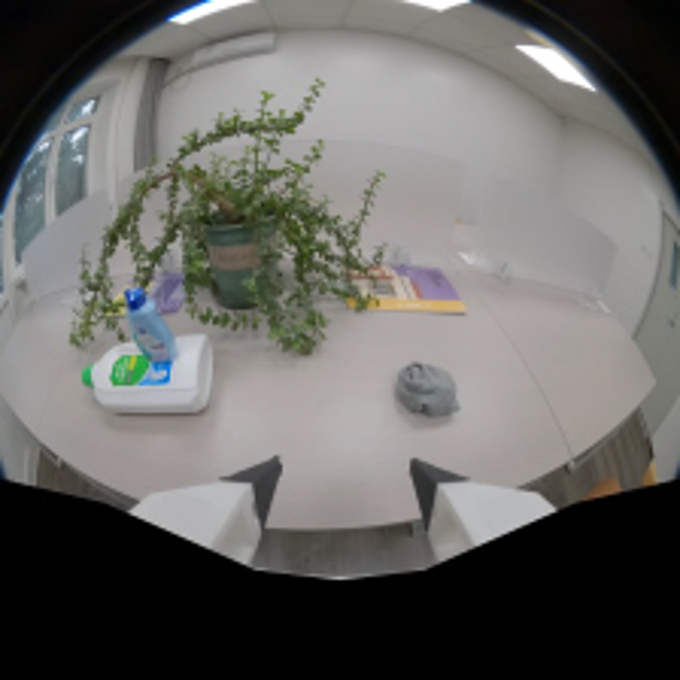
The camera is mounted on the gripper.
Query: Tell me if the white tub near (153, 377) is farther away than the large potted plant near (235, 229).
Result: No.
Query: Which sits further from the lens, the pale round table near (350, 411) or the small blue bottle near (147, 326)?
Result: The pale round table.
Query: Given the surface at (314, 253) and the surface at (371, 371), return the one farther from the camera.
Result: The surface at (314, 253).
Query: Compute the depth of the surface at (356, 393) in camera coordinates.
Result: 0.359 m.
